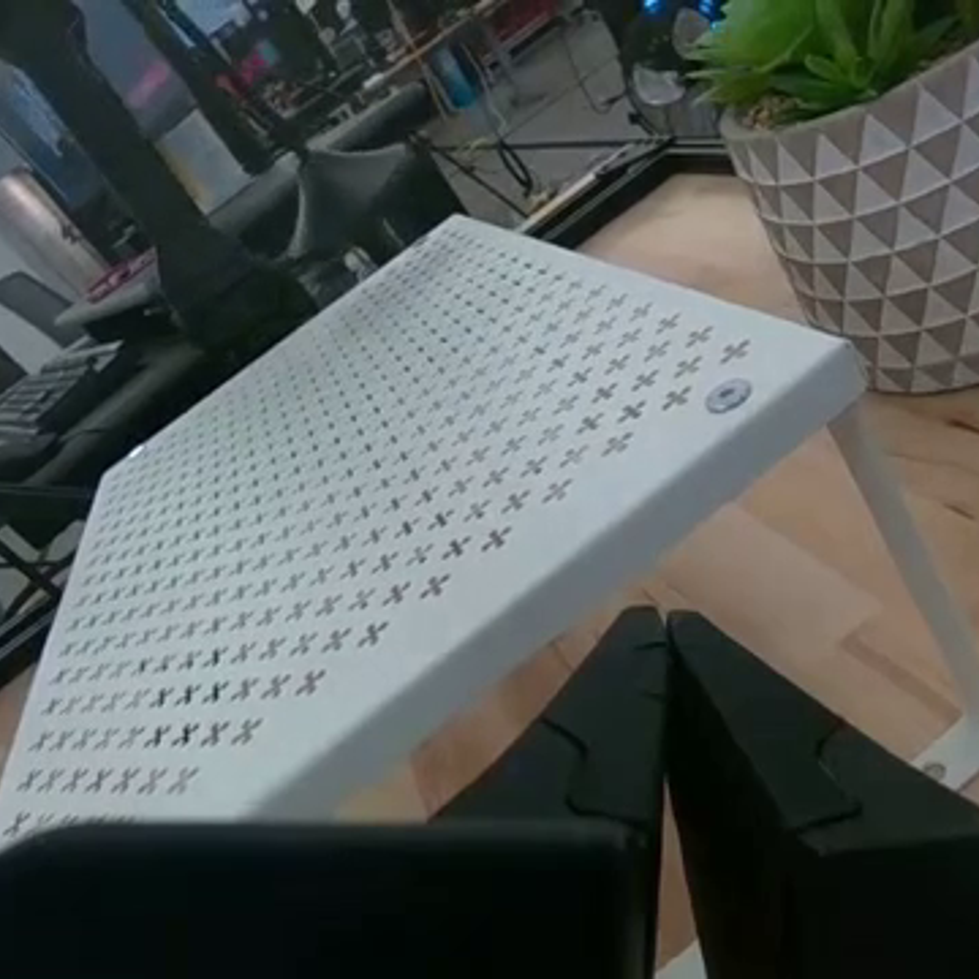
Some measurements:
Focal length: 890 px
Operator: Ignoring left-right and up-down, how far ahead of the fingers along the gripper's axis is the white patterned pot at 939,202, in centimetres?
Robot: 23.1 cm.
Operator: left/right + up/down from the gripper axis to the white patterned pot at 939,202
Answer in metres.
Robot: 0.115 m right, then 0.043 m up.
